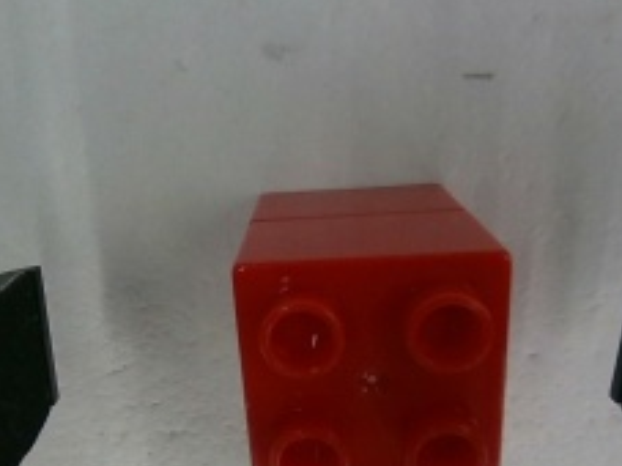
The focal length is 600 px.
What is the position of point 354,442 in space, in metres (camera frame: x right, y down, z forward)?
(0.005, 0.026, 0.074)

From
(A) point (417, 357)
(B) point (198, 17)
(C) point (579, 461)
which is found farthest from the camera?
(C) point (579, 461)

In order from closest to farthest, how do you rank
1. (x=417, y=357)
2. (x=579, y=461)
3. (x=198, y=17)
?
1. (x=417, y=357)
2. (x=198, y=17)
3. (x=579, y=461)

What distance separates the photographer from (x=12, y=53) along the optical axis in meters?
0.10

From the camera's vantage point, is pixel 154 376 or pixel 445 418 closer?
pixel 445 418

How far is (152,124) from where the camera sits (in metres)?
0.10

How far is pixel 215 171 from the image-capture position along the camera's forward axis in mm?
105

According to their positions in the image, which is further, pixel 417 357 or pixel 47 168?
pixel 47 168

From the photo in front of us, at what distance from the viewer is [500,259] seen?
69 millimetres

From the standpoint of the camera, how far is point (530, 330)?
0.11 m

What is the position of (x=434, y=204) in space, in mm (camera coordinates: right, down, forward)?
(19, -4, 94)

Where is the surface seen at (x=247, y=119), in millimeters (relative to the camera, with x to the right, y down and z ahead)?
(-11, -19, 103)

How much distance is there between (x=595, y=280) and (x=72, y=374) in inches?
3.96

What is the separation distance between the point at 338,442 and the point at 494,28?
0.07m

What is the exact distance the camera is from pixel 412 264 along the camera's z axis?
0.226 ft

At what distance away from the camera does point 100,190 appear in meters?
0.10

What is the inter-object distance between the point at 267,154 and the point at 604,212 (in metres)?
0.06

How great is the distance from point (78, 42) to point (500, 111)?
71 mm

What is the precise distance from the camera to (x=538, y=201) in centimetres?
10.7

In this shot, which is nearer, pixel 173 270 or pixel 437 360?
pixel 437 360

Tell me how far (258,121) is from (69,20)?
0.116ft

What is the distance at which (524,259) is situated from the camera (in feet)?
0.36

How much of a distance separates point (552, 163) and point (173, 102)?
0.215 ft
